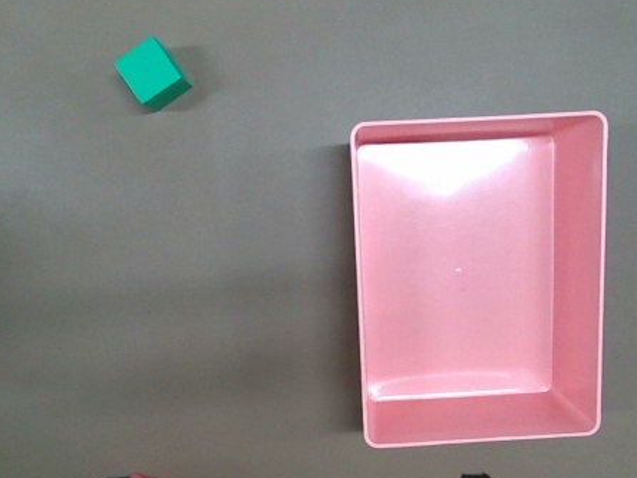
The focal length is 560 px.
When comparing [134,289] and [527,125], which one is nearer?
[527,125]

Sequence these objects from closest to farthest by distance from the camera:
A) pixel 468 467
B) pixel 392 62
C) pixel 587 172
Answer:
pixel 587 172, pixel 392 62, pixel 468 467

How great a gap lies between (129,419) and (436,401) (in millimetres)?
366

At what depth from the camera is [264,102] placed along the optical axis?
614 millimetres

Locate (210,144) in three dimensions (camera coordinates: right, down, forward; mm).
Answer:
(-118, -103, 620)

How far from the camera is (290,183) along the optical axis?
0.622 m

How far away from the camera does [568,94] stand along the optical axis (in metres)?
0.605

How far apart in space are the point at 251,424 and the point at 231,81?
0.392 metres

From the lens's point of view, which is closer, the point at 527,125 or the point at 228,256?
the point at 527,125

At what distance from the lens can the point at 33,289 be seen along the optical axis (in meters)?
0.640

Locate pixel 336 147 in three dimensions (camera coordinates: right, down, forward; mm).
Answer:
(20, -100, 617)

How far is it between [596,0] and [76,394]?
72.8cm

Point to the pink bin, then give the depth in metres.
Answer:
(481, 279), 0.627 metres

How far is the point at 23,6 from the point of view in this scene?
0.610 m

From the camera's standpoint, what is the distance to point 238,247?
0.630 meters

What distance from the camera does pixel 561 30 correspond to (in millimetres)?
599

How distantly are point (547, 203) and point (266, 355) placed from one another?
363 mm

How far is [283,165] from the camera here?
62.0 cm
